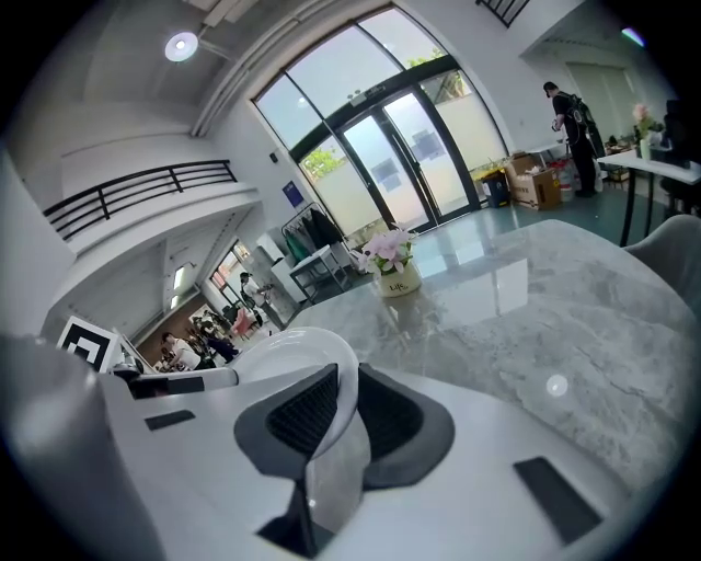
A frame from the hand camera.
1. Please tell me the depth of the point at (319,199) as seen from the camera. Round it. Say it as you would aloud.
Three hundred centimetres
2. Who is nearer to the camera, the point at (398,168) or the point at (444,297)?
The point at (444,297)
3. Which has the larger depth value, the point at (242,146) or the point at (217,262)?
The point at (217,262)
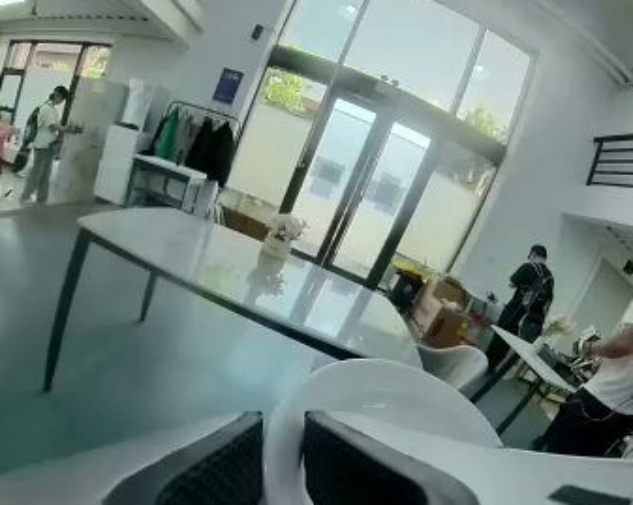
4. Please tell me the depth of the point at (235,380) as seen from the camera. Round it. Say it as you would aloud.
One hundred thirty centimetres
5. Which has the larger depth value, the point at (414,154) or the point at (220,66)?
The point at (414,154)
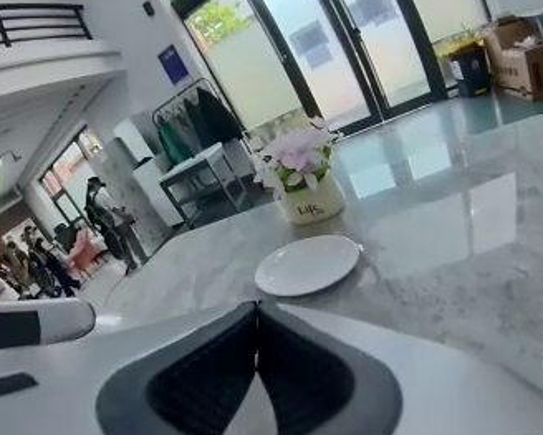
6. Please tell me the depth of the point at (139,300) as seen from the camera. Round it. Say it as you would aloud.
Fifty-seven centimetres
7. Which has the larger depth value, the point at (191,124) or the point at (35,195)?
The point at (35,195)
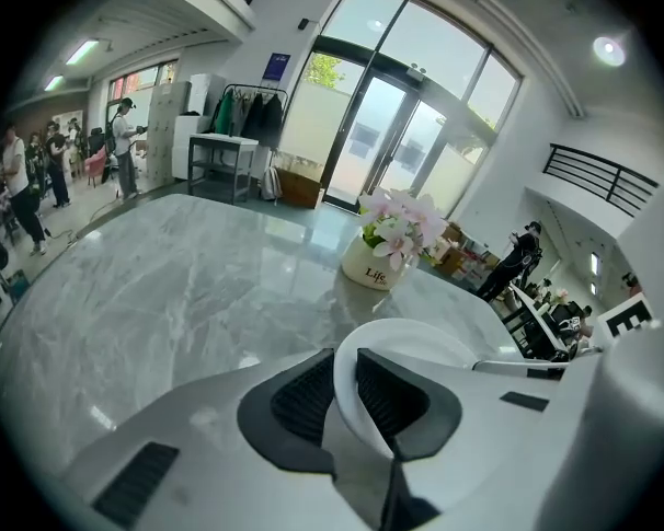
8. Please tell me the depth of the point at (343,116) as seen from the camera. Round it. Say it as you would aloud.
Two hundred seven centimetres
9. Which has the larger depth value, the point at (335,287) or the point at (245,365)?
The point at (335,287)
